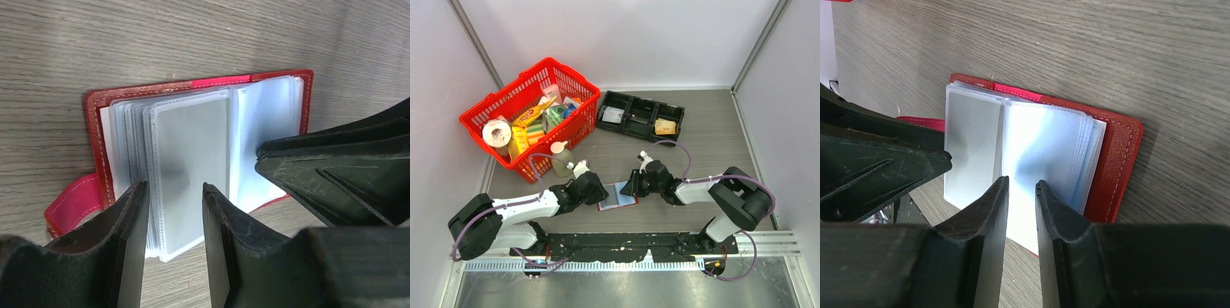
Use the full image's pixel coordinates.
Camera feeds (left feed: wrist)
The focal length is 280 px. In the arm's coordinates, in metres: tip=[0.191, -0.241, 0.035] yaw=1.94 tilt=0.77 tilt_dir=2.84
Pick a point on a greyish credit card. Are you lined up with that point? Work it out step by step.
Greyish credit card: at (191, 161)
Going straight down, the gripper lands at: (170, 186)
Error right in the picture ≈ 0.015 m
Error up in the picture ≈ 0.011 m
Picture right, in the arm's axes = (cos(yaw), sin(yaw)) = (cos(1.94), sin(1.94)) = (-0.361, 0.933)
Picture up, in the arm's axes = (-sin(yaw), cos(yaw)) = (-0.933, -0.361)
Move = error right * picture right + error up * picture up = 0.015 * (-0.361, 0.933) + 0.011 * (-0.933, -0.361) = (-0.016, 0.010) m
Goal = tip + move = (0.191, -0.241) + (-0.016, 0.010) = (0.175, -0.231) m
Distance to move = sqrt((-0.016)^2 + 0.010^2) = 0.019 m
Lined up (within 0.02 m)? 0.019 < 0.02, so yes
